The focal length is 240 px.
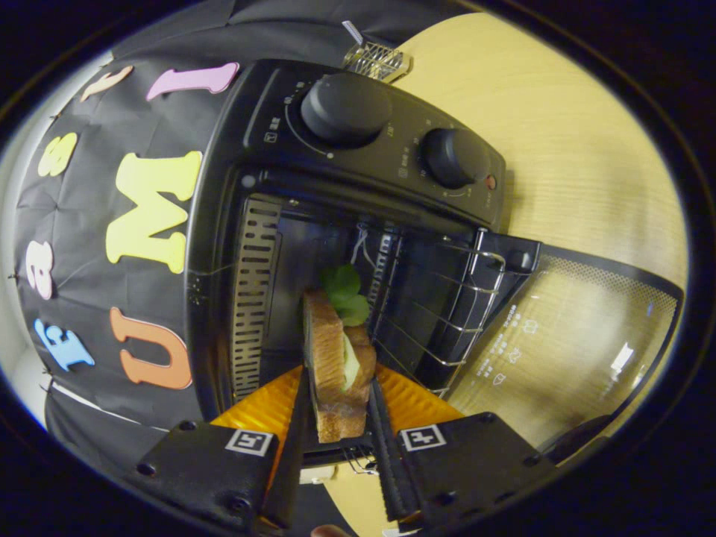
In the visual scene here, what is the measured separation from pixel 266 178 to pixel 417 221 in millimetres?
78

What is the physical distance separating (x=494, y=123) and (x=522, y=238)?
0.157 meters

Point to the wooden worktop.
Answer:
(567, 149)

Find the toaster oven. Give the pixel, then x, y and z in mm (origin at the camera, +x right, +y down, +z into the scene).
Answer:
[365, 194], at (4, -38, 102)

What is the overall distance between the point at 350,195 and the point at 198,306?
8.6cm

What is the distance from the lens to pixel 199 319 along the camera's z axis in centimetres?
8.6

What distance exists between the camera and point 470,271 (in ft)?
0.480

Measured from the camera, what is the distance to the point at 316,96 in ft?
0.216

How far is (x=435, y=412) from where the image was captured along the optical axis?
8.0 cm

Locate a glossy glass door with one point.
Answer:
(582, 335)

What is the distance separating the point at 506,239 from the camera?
125mm

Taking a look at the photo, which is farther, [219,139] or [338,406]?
[338,406]

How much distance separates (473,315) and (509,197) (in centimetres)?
11.6

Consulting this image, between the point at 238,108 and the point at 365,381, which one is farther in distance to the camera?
the point at 365,381

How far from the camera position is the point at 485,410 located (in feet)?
0.477

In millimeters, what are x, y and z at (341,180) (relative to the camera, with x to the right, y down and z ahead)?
(-6, -42, 93)

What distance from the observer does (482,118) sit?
174 millimetres

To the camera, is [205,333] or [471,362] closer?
[205,333]

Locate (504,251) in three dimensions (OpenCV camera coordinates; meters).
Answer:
(0.089, -0.012, 0.126)

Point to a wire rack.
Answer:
(440, 306)

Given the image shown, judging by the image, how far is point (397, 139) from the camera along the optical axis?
97mm
